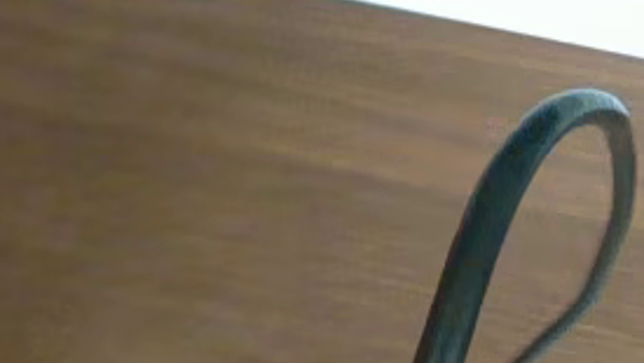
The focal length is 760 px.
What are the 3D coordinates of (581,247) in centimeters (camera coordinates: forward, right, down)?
(54.5, 19.3, 4.8)

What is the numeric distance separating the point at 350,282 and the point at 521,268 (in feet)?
0.410

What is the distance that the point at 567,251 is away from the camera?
544mm

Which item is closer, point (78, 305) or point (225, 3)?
point (78, 305)

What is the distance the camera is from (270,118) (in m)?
0.601

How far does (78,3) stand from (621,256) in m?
0.468

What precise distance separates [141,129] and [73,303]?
0.458 ft

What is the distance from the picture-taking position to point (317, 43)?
0.626 meters

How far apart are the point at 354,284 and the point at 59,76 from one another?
0.925 ft

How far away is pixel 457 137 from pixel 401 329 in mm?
158

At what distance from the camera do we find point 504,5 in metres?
0.602

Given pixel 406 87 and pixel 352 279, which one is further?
pixel 406 87

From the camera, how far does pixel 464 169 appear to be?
57.5cm

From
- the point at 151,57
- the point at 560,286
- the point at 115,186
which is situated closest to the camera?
the point at 560,286

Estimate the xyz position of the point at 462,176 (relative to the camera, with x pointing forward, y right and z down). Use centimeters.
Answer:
(57.3, 10.7, -0.3)

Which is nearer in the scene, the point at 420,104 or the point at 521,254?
the point at 521,254

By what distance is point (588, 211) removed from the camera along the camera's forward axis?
1.824 ft

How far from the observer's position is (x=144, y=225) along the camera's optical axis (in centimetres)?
56.9

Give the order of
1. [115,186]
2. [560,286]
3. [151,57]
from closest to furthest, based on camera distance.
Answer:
[560,286] → [115,186] → [151,57]

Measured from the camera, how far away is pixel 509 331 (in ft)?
1.711

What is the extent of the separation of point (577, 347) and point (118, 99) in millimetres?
390

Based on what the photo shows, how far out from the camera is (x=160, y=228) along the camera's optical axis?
1.861 feet

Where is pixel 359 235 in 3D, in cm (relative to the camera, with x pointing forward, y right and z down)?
(55.7, 2.9, 4.0)
